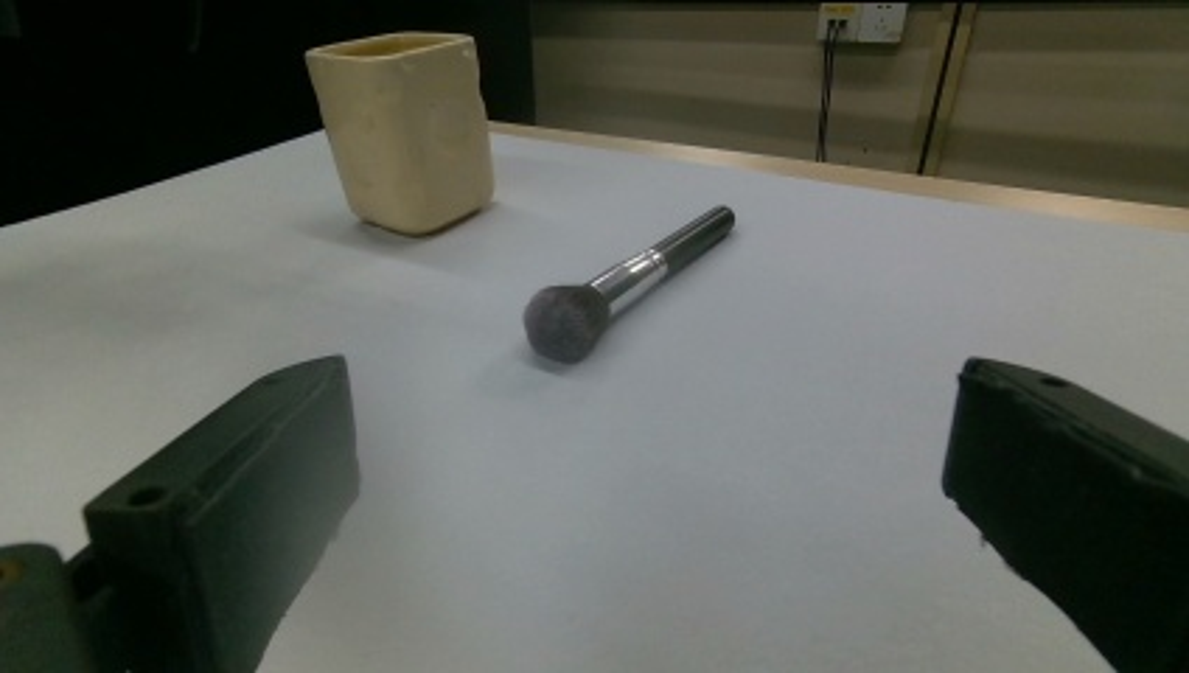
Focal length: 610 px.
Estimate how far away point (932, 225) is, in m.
0.356
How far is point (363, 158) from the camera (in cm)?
36.6
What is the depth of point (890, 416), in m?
0.226
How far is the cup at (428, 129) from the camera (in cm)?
37.7
